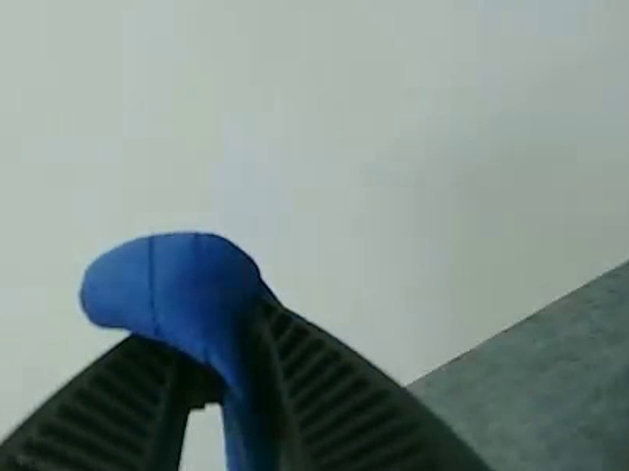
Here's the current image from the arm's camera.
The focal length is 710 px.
How far from the camera would you say the surface at column 112, row 129 is? Use cm. Leave out the unit. -> 44.5
Camera distance of the surface at column 123, row 2? Use cm. Leave out the unit. -> 41.2
Give an estimate of the distance between the surface at column 396, row 178 and the surface at column 366, row 112. Use cm. Leave out the unit. -> 5.5
the depth at the surface at column 357, row 268? Use cm. Leave out the unit. -> 53.1
Check whether the distance from the camera to the surface at column 426, row 278 is below 130 centimeters. -> Yes.
How far is the surface at column 396, row 178 from me, looking through this camera? Use cm. Leave out the unit. -> 50.6
What depth does the camera see the surface at column 366, row 112 at? Use cm. Leave out the unit. -> 47.9
